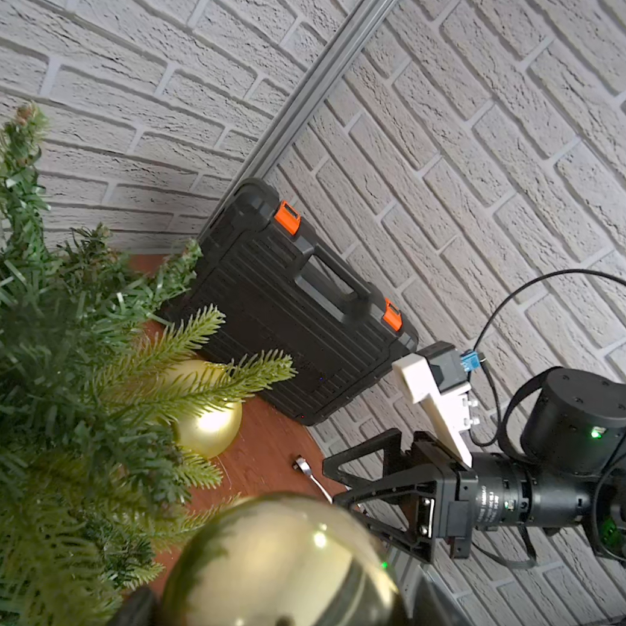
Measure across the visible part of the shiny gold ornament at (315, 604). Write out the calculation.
True size ≈ 5.1 cm
Opposite edges: (161, 604), (402, 604)
Size in pixels = 402 - 161 = 241 px
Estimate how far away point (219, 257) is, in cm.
58.4
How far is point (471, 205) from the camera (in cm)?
64.9
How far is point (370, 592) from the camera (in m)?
0.083
